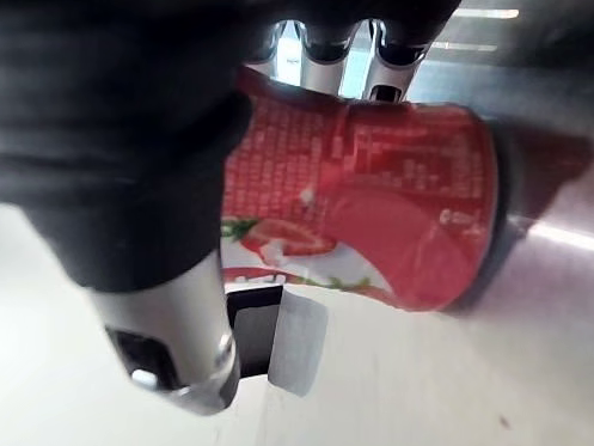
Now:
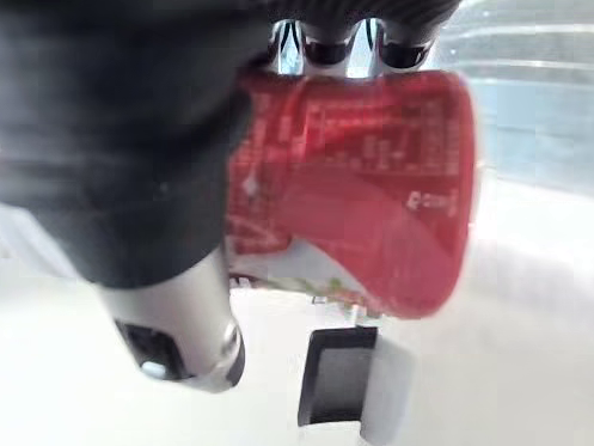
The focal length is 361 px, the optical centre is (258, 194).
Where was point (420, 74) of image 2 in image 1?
on the gripper
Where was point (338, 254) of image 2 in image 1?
moved
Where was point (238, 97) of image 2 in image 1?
on the gripper
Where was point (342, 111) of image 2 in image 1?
moved
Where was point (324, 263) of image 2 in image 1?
moved
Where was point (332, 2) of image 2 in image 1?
on the gripper
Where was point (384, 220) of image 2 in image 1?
moved
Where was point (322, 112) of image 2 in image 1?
moved
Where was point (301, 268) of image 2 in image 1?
moved
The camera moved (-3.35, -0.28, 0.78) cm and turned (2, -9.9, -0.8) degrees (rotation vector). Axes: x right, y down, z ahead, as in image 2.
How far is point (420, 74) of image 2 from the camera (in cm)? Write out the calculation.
In image 1: it moves with the camera, so can't triangulate
Estimated depth ≈ 8.6 cm
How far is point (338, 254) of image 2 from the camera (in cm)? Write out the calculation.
In image 1: it moved, so can't triangulate
Estimated depth ≈ 8.6 cm
